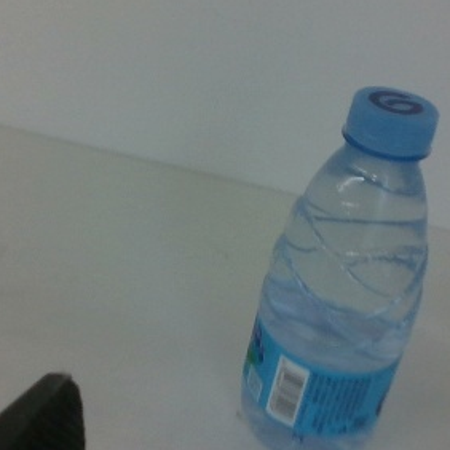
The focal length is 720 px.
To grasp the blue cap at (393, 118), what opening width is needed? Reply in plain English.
Something like 2.9 cm.
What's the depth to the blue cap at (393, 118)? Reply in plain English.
That's 23.9 cm.
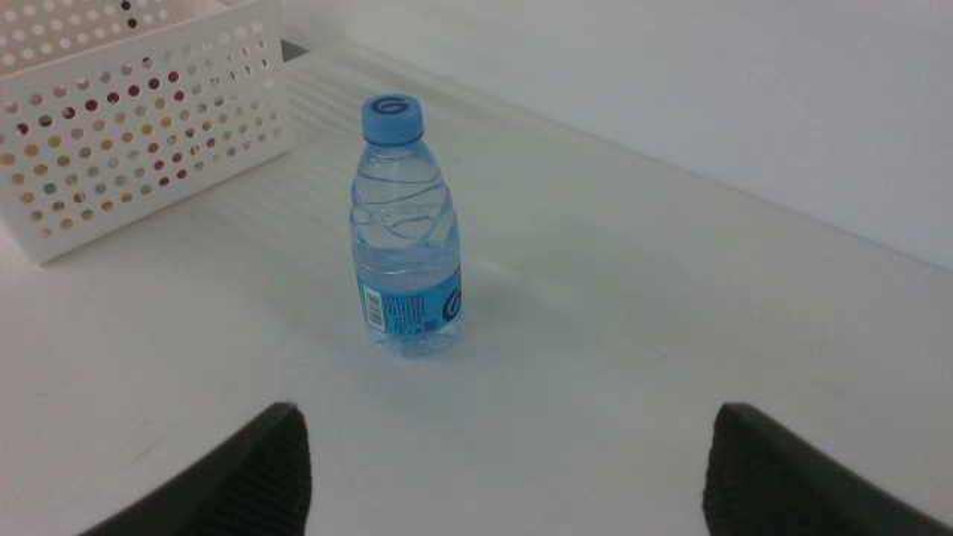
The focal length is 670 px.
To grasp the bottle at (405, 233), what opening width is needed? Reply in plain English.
Something like 5.9 cm.
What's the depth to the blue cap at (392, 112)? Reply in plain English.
That's 34.8 cm.
